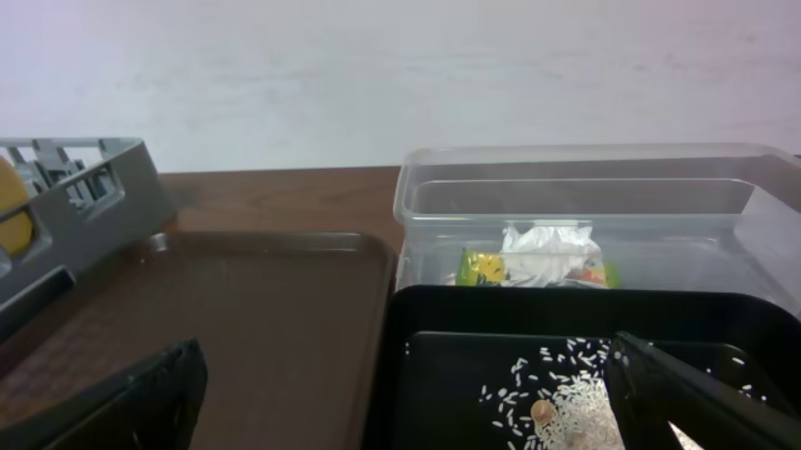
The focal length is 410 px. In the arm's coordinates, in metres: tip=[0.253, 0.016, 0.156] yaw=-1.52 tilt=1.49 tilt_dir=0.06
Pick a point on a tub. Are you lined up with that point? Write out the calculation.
Tub: at (588, 199)
Going straight down, the gripper lands: below the picture
Error right in the picture: about 0.172 m
Error up in the picture: about 0.284 m
Picture right, in the arm's axes = (cos(yaw), sin(yaw)) = (cos(-1.52), sin(-1.52)) = (0.051, -0.999)
Picture up, in the arm's axes = (-sin(yaw), cos(yaw)) = (0.999, 0.051)
Move = error right * picture right + error up * picture up = 0.172 * (0.051, -0.999) + 0.284 * (0.999, 0.051) = (0.292, -0.157) m
New position = tip + move = (0.253, 0.016) + (0.292, -0.157) = (0.545, -0.141) m
Length of the move = sqrt(0.292^2 + (-0.157)^2) = 0.332 m
Lined up (within 0.02 m)? 0.332 >= 0.02, so no
